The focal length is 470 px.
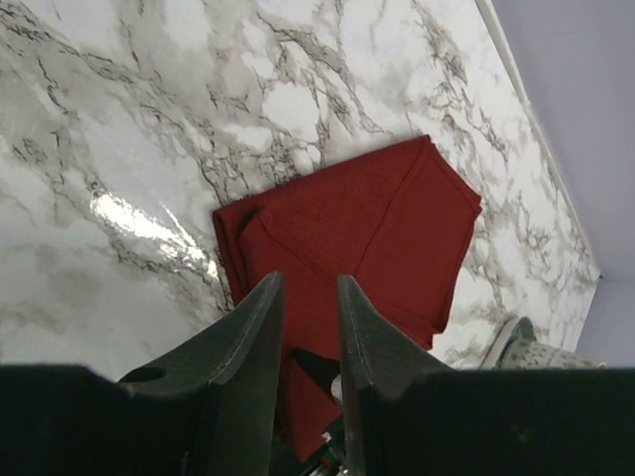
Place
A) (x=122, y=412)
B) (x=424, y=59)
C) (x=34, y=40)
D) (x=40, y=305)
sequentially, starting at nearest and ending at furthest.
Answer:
1. (x=122, y=412)
2. (x=34, y=40)
3. (x=40, y=305)
4. (x=424, y=59)

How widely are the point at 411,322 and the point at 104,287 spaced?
0.323 meters

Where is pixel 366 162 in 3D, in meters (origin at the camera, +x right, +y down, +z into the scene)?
(0.043, -0.066, 0.405)

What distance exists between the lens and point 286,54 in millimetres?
341

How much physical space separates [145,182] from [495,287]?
1.646 ft

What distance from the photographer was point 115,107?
0.884ft

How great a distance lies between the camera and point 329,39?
0.366 m

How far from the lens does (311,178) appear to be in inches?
14.56

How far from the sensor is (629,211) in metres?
0.732

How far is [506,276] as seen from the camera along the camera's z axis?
0.654m

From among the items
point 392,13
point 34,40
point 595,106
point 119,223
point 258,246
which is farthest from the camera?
point 595,106

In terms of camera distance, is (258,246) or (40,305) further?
(258,246)

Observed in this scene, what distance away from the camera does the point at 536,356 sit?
2.138 ft

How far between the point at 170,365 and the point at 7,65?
226 millimetres

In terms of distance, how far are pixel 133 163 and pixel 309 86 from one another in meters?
0.149

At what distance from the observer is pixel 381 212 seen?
1.414ft

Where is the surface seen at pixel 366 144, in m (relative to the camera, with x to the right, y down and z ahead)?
(0.044, -0.084, 0.416)

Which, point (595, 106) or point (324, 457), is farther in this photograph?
point (595, 106)

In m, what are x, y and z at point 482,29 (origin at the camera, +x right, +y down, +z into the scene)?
(0.183, -0.231, 0.509)

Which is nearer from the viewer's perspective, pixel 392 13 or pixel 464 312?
pixel 392 13

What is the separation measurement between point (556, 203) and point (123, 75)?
67.8cm

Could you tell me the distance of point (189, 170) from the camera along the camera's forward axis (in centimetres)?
30.8

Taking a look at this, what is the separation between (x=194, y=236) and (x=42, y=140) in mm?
107
